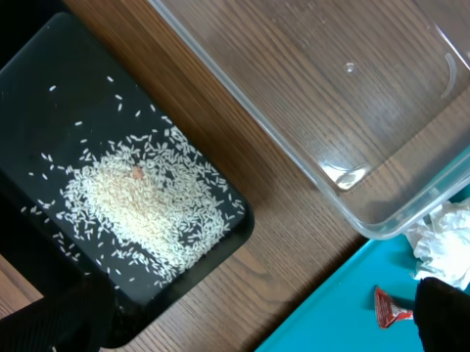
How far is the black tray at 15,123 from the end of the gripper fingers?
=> The distance separating the black tray at 15,123 from the fingertips is 312 mm.
